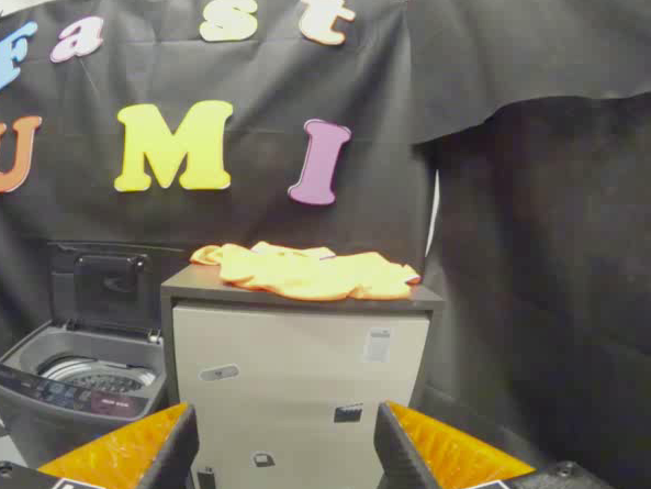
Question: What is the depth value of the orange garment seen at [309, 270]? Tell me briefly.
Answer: The camera is 53cm from the orange garment seen at [309, 270].

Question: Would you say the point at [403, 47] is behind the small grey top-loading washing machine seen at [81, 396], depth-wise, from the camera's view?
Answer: yes

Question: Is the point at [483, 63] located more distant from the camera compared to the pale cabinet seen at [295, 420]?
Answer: yes

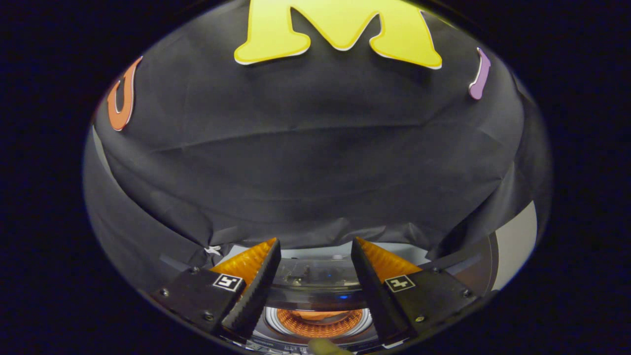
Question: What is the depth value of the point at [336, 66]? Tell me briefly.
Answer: The camera is 21cm from the point at [336, 66].

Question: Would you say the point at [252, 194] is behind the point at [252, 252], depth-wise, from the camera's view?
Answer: yes

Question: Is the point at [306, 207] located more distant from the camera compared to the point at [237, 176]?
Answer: yes

